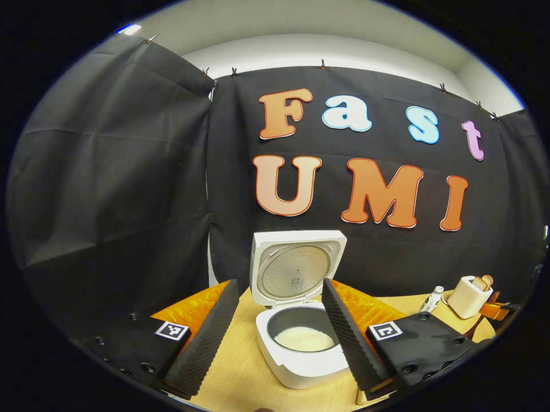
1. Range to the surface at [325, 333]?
39.7 cm
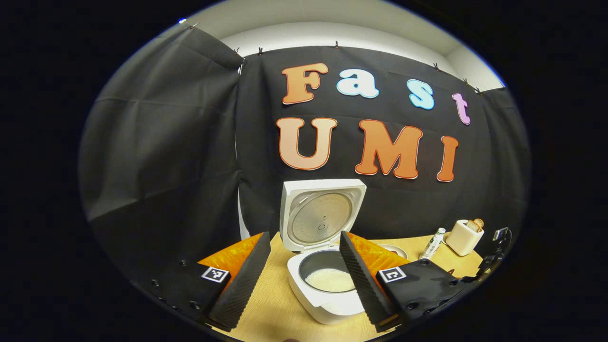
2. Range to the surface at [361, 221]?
75.7 cm
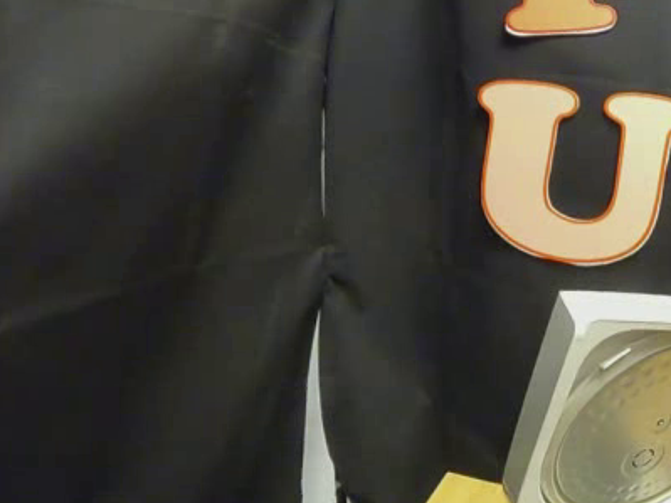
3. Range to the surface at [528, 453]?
33.1 cm
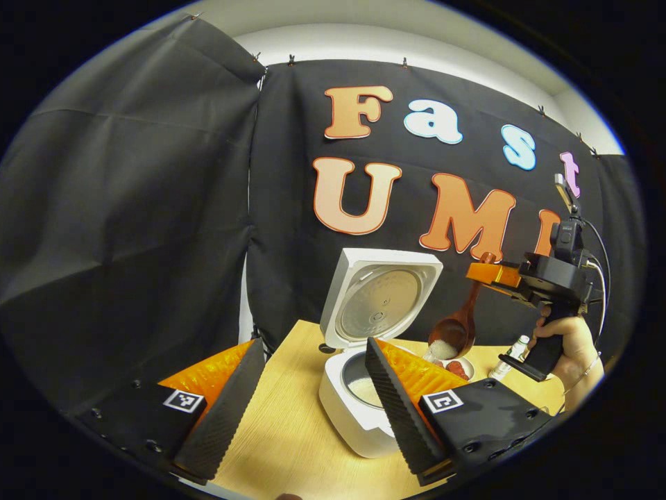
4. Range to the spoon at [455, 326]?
29.4 cm
